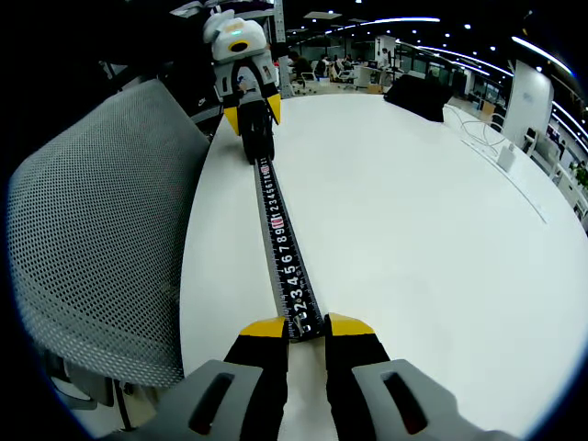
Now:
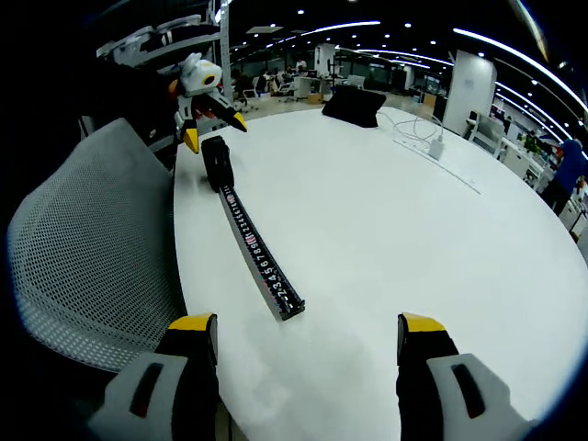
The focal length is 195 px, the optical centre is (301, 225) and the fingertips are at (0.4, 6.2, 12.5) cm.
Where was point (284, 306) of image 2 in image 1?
[297, 327]
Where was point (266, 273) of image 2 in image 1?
[286, 273]
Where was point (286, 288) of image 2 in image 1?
[307, 300]
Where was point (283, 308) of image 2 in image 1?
[296, 329]
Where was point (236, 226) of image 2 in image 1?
[263, 202]
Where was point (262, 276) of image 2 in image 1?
[279, 275]
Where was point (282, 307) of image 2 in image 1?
[294, 327]
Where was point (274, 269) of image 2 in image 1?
[298, 269]
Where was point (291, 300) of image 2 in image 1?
[310, 320]
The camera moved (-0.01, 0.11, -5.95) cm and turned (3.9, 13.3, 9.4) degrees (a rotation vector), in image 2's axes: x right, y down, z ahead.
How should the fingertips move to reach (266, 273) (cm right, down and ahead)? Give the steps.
Same point in image 1: (286, 273)
Lens distortion: small
Corrected for the turn = (286, 273) rotated by (-3.9, -13.3, -9.4) degrees = (248, 295)
Shift in y = 295 - 273 = 22 px
Pixels from centre = 295 - 225 = 70 px
Depth = (focal length × move down - pixels from centre × move ahead) / shift = (195 × 0.11 - 70 × (-5.95)) / 22 = (21.45 - (-416.5)) / 22 = 437.95 / 22 = 19.9 cm
Right of the camera = (x - centre x) × depth / focal length = (266 - 301) × 19.9 / 195 = -3.6 cm
Down from the camera = (y - centre y) × depth / focal length = (273 - 225) × 19.9 / 195 = 4.9 cm
Offset = (right, down, depth) - fingertips = (-3.6, 4.9, 19.9) - (0.4, 6.2, 12.5) = (-4.0, -1.3, 7.4) cm
Between the fingers? no
